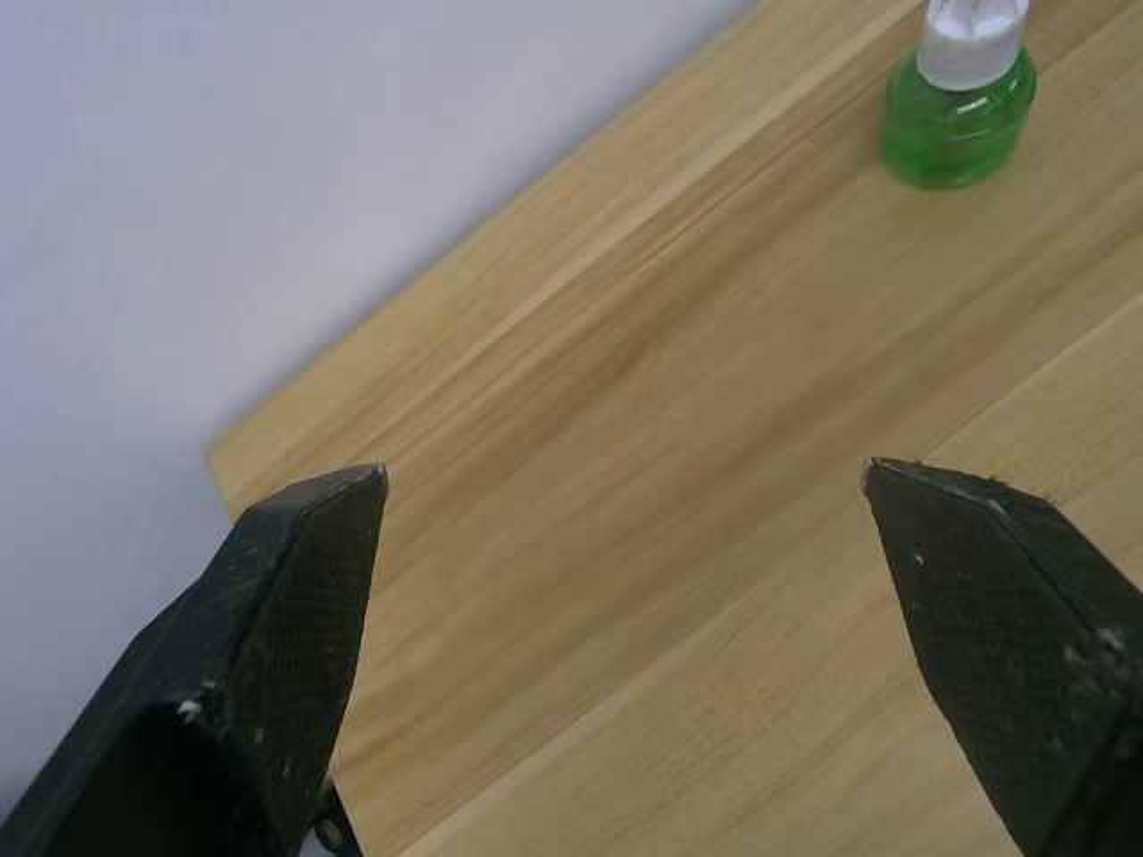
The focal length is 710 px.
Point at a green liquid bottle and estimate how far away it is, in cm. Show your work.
Pixel: (961, 97)
Edges: (890, 85), (1032, 100)
Span in the image = √((1032 - 890)² + (100 - 85)²) = 143 px
Physical span ≈ 4.4 cm
Distance from the camera = focal length × physical span / span in the image = 710 × 4.4 / 143 = 21.8 cm
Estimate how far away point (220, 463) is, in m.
0.329
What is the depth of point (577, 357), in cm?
29.9
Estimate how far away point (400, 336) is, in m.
0.334
